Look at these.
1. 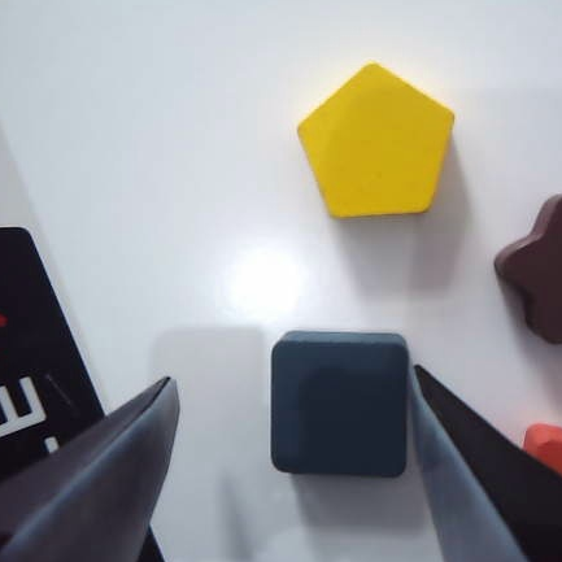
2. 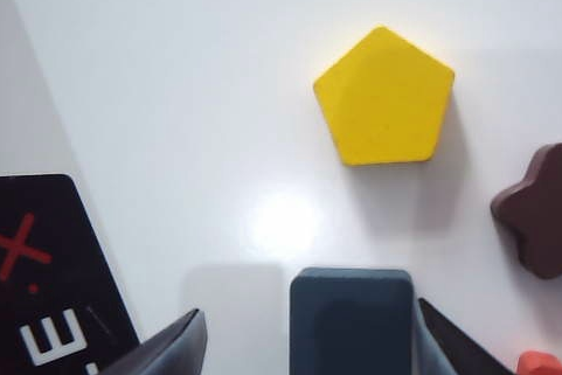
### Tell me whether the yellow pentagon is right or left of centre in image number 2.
right

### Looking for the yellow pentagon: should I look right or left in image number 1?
right

